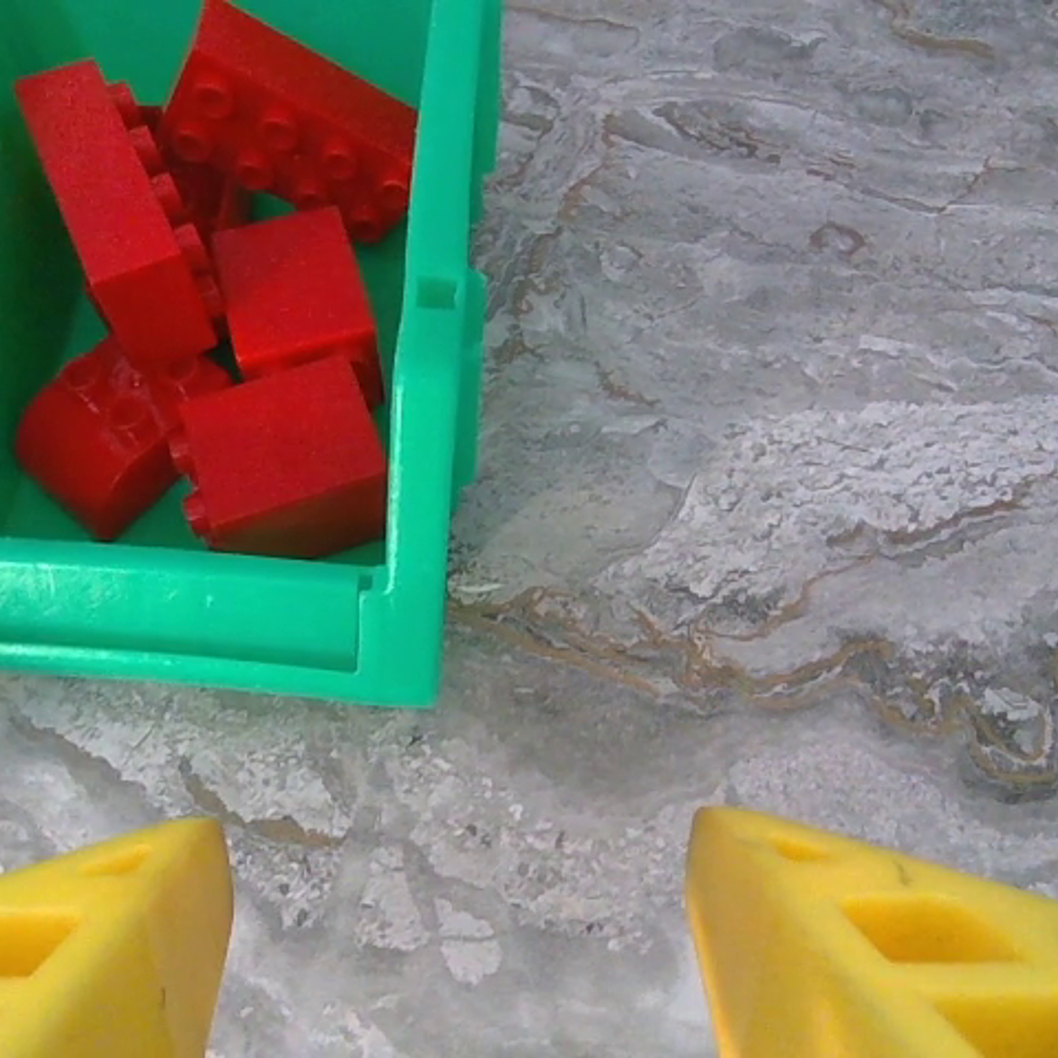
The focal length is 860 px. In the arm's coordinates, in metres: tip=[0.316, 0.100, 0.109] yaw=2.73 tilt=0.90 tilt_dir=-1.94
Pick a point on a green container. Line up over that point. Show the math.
Green container: at (139, 618)
Going straight down, the gripper lands at: (480, 901)
Offset right in the picture ≈ -0.062 m
Offset up in the picture ≈ 0.047 m
Picture right, in the arm's axes = (cos(yaw), sin(yaw)) = (cos(2.73), sin(2.73)) = (-0.916, 0.400)
Picture up, in the arm's axes = (-sin(yaw), cos(yaw)) = (-0.400, -0.916)
Move = offset right * picture right + offset up * picture up = -0.062 * (-0.916, 0.400) + 0.047 * (-0.400, -0.916) = (0.038, -0.068) m
Target = tip + move = (0.316, 0.100) + (0.038, -0.068) = (0.354, 0.032) m
Distance to move = sqrt(0.038^2 + (-0.068)^2) = 0.078 m
Lined up before moving (within 0.02 m)? 0.078 >= 0.02, so no
